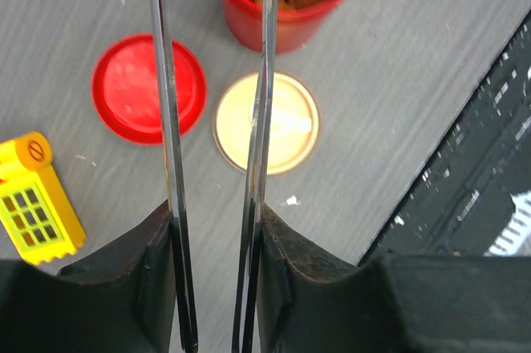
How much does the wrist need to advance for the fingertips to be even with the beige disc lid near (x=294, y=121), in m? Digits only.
0.186
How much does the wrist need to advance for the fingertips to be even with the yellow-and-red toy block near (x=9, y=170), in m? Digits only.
0.136
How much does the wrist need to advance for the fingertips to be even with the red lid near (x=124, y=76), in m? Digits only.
0.202
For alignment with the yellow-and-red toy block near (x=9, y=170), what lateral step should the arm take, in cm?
21.1 left
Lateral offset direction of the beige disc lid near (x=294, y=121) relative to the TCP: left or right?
right
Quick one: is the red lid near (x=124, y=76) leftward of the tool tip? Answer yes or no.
Yes
